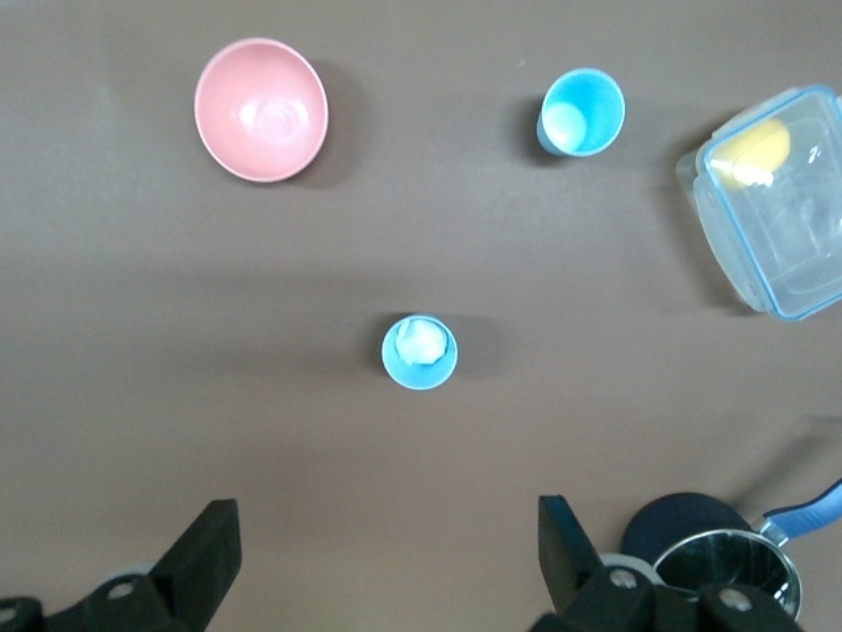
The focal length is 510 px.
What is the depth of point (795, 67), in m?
0.53
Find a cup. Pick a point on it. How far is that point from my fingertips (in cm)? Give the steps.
Where the fingertips would meet: pixel (390, 503), depth ≈ 16.4 cm
Cup: pixel (583, 108), depth ≈ 53.5 cm
Forward = object depth - fingertip depth = 53.5 - 16.4 = 37.1 cm
Right of the fingertips ≈ 17.9 cm
Down from the fingertips ≈ -28.1 cm
Straight-line distance = √(forward² + right² + down²) = √(37.1² + 17.9² + (-28.1)²) = 49.9 cm
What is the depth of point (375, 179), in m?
0.57
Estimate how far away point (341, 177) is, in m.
0.57
